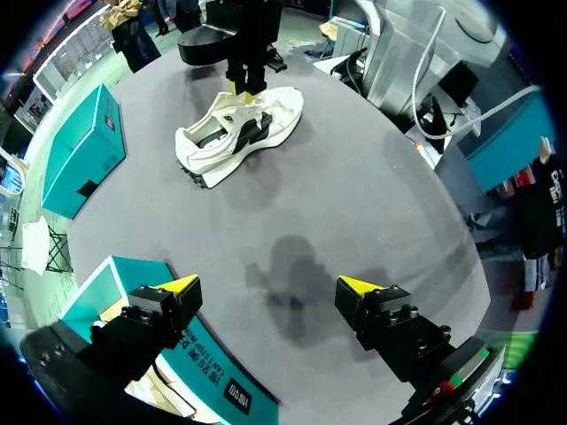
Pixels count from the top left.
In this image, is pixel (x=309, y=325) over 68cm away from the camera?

No

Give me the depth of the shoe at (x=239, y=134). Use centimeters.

About 28.6cm

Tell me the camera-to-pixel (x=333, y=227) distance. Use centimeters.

About 32.0cm

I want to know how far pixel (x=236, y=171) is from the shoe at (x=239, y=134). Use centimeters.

About 8.2cm

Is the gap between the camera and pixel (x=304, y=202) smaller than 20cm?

No

